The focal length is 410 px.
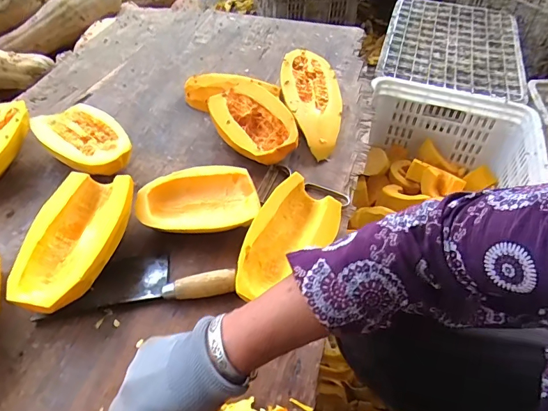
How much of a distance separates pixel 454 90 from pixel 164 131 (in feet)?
2.183

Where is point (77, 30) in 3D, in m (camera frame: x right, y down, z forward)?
(-0.611, -0.546, 1.272)

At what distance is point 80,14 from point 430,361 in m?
1.355

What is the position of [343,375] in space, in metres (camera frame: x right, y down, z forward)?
(0.098, 0.239, 0.575)

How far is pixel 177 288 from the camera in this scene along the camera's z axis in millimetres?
533

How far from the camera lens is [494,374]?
0.426m

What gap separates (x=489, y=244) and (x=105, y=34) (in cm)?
111.0

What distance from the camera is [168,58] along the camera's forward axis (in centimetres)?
97.8

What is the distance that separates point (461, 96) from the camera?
0.936 m

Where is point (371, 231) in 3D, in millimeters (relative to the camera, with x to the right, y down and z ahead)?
(81, 22, 338)

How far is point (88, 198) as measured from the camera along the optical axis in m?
0.618

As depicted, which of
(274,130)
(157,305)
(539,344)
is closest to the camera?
(539,344)

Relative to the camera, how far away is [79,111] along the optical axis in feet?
2.361

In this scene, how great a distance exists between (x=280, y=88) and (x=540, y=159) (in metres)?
0.520

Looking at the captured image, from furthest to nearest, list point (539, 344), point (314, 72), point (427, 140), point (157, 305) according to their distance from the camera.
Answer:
point (427, 140), point (314, 72), point (157, 305), point (539, 344)

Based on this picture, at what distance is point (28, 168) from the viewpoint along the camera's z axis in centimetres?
72.0

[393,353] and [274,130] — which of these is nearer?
[393,353]

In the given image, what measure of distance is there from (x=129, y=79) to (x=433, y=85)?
0.695 m

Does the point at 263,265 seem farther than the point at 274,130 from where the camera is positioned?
No

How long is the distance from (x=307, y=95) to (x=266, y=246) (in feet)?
1.178

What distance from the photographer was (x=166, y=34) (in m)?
1.047

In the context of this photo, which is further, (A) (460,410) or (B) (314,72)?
(B) (314,72)

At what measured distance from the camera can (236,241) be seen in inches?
23.22
